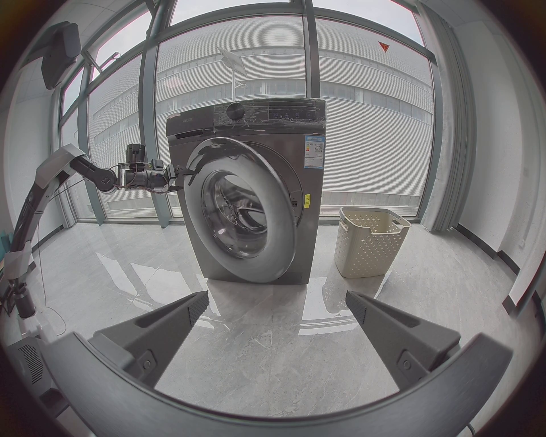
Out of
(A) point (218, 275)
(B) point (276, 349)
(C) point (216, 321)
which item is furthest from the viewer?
(A) point (218, 275)

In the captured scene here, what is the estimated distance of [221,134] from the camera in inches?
17.65

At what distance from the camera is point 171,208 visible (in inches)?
56.93

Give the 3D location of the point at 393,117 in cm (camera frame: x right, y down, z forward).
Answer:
(110.1, -91.2, 94.7)

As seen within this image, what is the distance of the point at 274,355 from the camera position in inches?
17.35

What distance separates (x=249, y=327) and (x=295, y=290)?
0.980 ft

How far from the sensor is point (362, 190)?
4.237 feet

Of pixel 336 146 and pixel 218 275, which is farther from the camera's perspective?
pixel 336 146

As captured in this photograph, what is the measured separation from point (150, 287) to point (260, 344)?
723 mm

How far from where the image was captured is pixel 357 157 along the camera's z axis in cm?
115.0

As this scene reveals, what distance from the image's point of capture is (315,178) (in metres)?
0.505

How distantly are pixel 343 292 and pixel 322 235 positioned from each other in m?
0.573

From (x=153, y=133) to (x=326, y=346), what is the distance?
6.545ft

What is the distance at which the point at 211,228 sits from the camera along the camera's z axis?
620mm

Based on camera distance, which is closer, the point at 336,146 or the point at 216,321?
the point at 216,321

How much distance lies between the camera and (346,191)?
1.302m

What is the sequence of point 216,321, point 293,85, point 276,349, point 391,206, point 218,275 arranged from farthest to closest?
point 391,206 > point 293,85 > point 218,275 > point 216,321 > point 276,349

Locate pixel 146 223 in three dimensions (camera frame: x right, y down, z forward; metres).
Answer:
(-1.535, 0.067, 1.458)

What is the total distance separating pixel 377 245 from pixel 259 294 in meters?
0.662

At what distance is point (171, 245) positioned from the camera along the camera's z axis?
1095 mm

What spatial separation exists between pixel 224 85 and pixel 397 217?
1.613 m

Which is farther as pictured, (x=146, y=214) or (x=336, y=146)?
(x=146, y=214)

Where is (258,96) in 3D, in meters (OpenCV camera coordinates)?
(-0.118, -0.978, 0.988)
